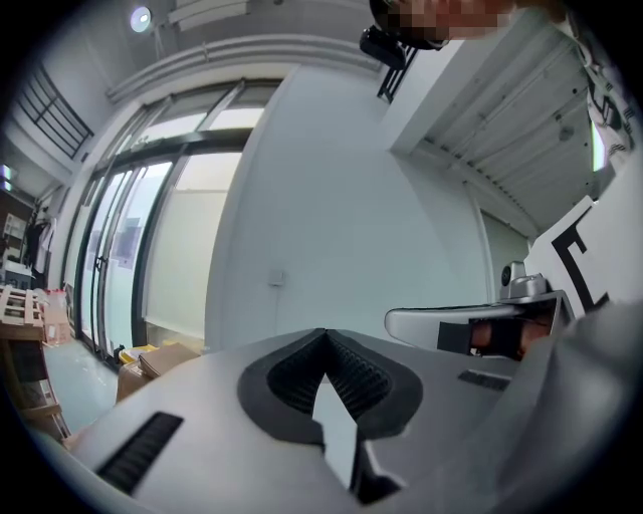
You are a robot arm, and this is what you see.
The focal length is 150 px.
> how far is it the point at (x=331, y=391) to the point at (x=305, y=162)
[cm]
131.1 cm.
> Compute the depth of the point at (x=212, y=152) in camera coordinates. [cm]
120.3 cm.
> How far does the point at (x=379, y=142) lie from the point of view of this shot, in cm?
113.5 cm.
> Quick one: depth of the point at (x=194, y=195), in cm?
108.9 cm.
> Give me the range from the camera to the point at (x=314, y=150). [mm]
986 mm.
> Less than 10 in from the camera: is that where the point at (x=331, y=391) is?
No.
